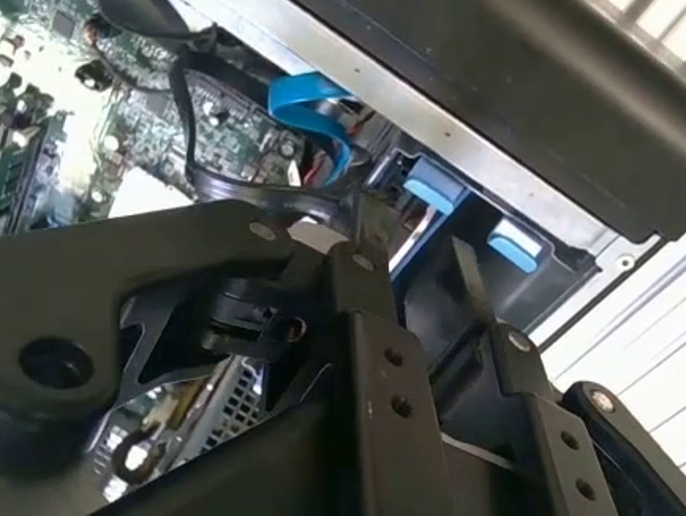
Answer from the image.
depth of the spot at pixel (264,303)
10.7 centimetres from the camera.

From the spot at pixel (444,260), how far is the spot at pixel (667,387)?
It's about 31.8 centimetres.

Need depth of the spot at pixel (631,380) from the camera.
Roughly 39.7 centimetres from the viewpoint.

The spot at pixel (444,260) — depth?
14.8 centimetres, roughly.

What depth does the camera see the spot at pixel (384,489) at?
It's roughly 6.9 centimetres from the lens.

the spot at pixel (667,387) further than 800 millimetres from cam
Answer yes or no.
no

